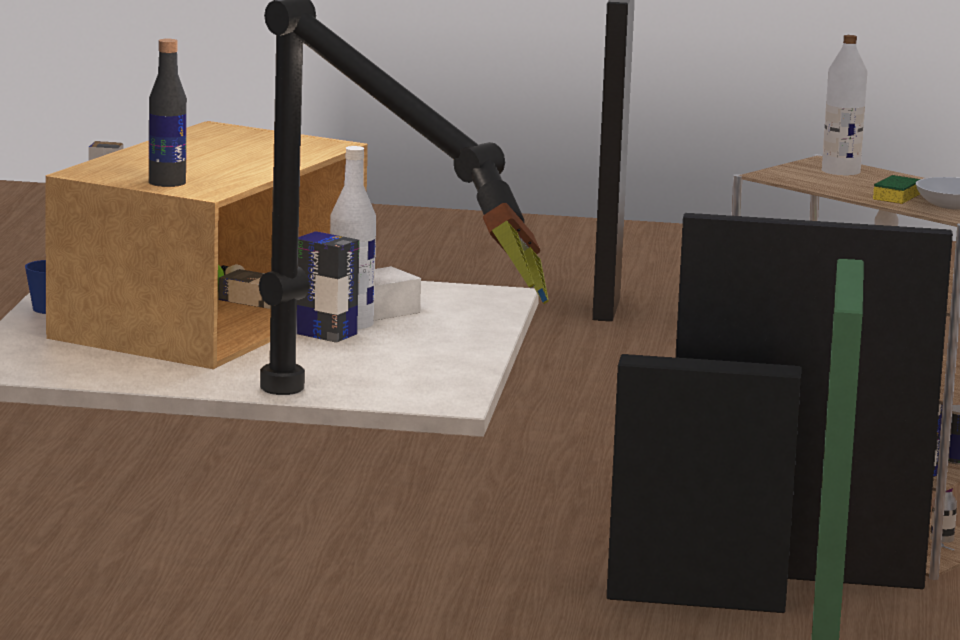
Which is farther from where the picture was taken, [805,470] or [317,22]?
[805,470]

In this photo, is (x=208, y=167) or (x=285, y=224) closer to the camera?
(x=285, y=224)

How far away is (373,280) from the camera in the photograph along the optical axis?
5031 mm

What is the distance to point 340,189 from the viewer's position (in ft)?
16.979

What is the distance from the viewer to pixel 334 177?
5175mm

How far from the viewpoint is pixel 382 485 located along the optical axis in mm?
7097

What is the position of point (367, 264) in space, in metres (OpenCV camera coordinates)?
(-0.187, -0.092, 5.006)

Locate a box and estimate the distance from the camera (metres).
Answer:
(329, 286), 4.929 metres

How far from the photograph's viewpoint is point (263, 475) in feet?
23.417

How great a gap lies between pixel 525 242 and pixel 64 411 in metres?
3.376

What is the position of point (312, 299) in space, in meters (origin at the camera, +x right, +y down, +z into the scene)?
(-0.275, -0.034, 4.953)

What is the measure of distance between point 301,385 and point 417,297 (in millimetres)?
500

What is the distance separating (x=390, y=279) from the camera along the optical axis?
5103mm

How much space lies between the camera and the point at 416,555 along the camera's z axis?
665.5 centimetres

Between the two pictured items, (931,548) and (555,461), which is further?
(555,461)

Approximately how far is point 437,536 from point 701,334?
795mm

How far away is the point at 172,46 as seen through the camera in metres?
4.752

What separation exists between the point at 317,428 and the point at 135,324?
2.681 meters
